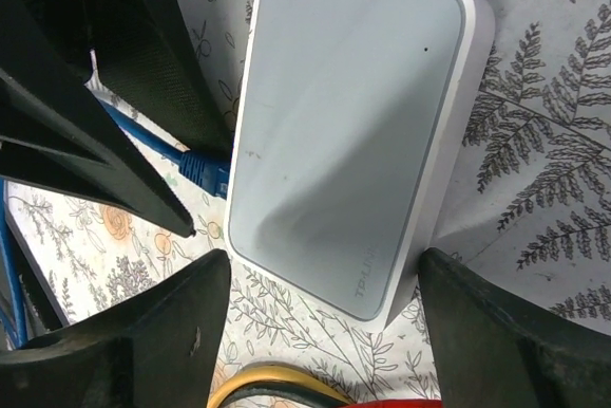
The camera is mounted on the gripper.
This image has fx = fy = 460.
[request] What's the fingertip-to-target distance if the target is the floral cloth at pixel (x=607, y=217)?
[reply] about 8 cm
